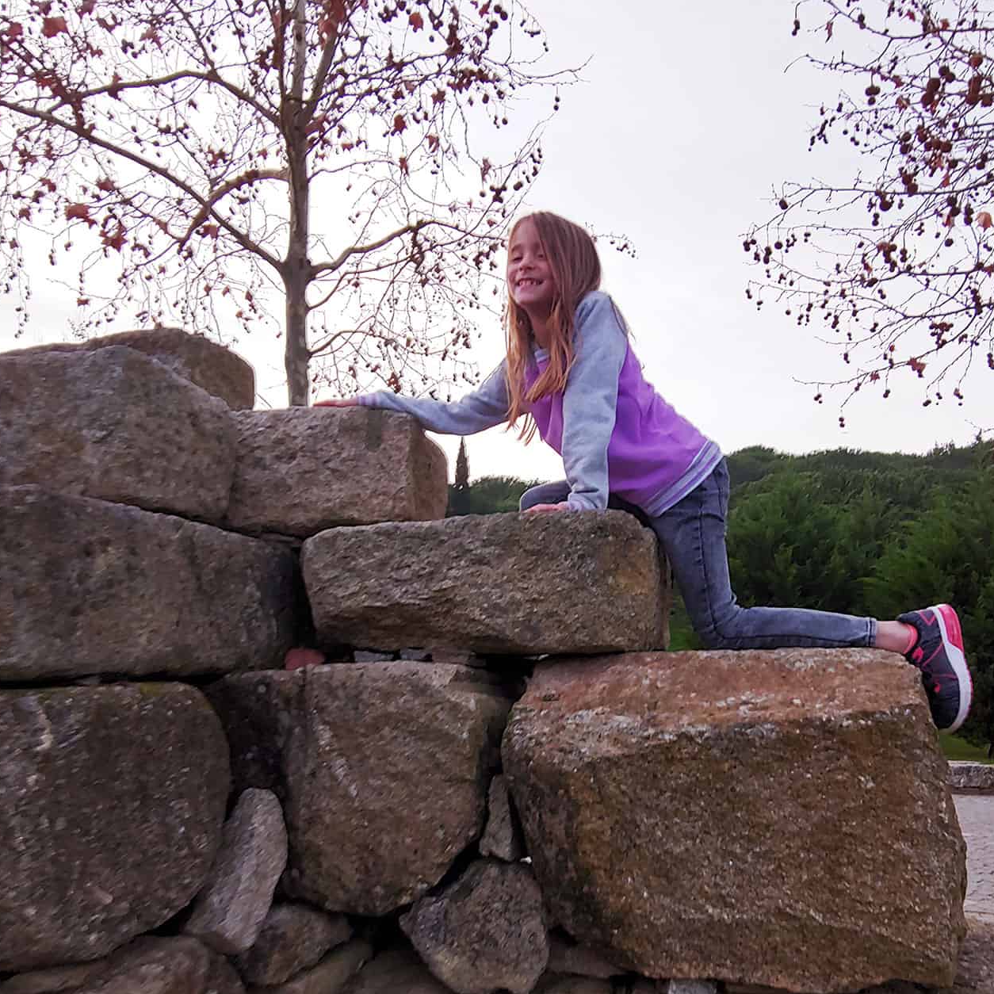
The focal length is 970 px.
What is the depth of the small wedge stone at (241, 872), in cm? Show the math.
Endpoints: (276, 796), (213, 950)
Actual span ≈ 31.9 cm
Apparent span = sqrt((276 - 213)^2 + (950 - 796)^2) = 166 px
Distance = focal length * actual span / apparent span = 970 * 31.9 / 166 = 186.4 cm
